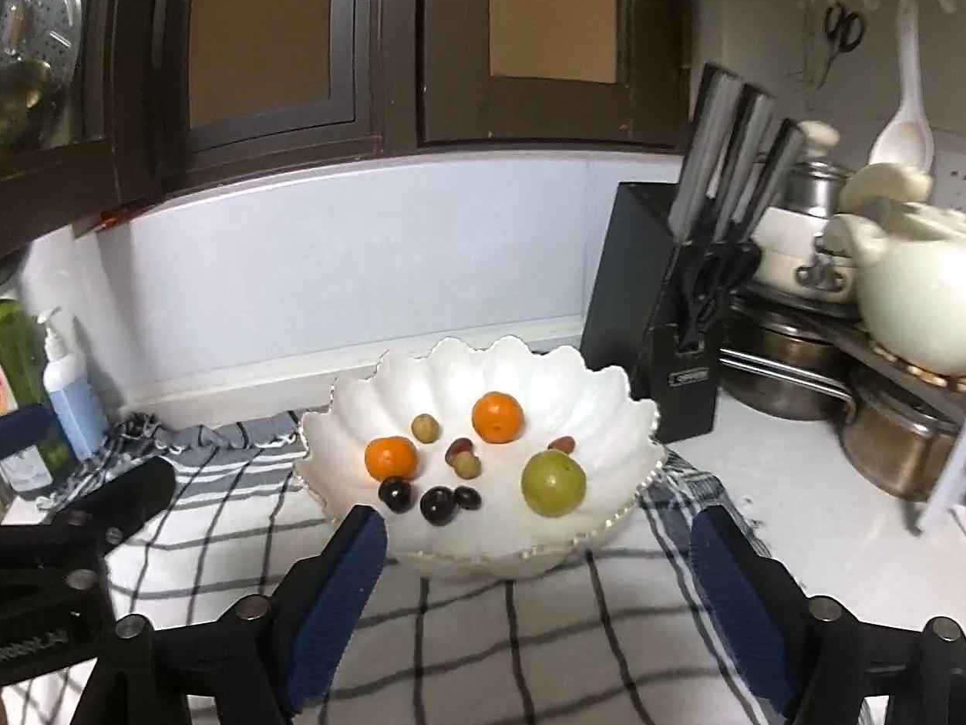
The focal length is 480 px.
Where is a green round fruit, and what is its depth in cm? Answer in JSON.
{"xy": [553, 483], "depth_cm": 33.4}
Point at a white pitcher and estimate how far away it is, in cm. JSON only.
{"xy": [931, 303], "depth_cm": 27.1}
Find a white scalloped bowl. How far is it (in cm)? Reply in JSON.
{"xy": [547, 379], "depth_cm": 46.4}
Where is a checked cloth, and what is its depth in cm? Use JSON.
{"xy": [531, 679], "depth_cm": 23.9}
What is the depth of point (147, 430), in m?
0.394
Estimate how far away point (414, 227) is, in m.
0.459
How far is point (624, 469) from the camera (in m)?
0.359
